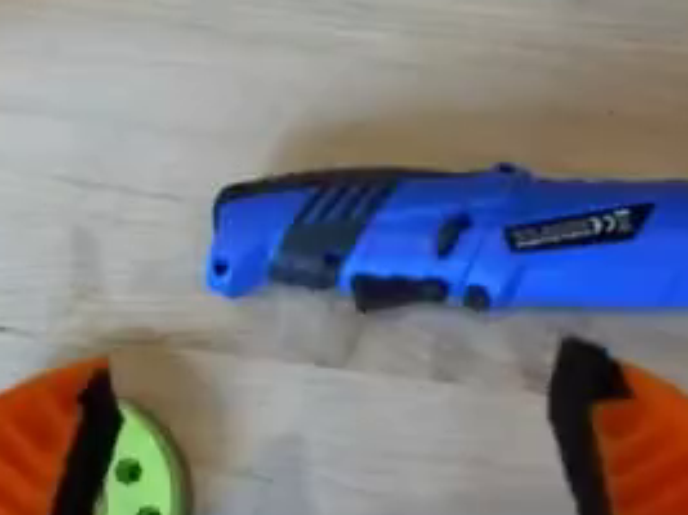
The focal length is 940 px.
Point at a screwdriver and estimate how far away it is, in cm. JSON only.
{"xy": [501, 243], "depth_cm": 32.6}
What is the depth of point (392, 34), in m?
0.392
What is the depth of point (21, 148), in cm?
39.5
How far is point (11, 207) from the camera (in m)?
0.389
